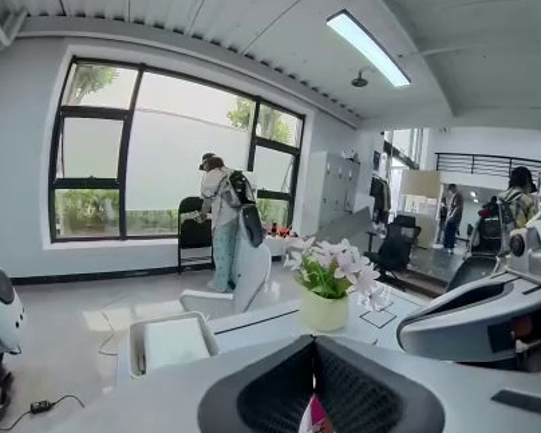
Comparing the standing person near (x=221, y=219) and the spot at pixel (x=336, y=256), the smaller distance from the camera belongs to the spot at pixel (x=336, y=256).
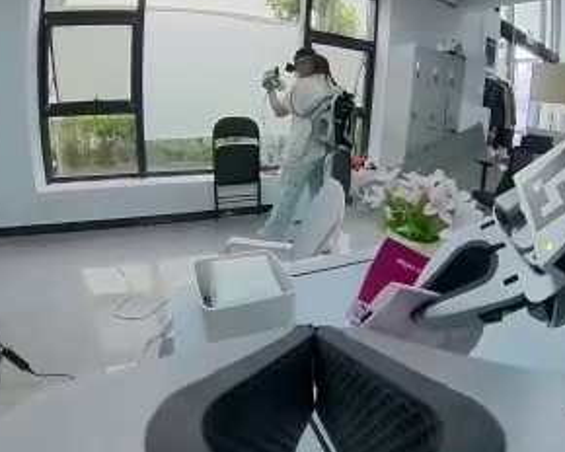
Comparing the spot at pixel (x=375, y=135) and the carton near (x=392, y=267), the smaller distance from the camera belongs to the carton near (x=392, y=267).
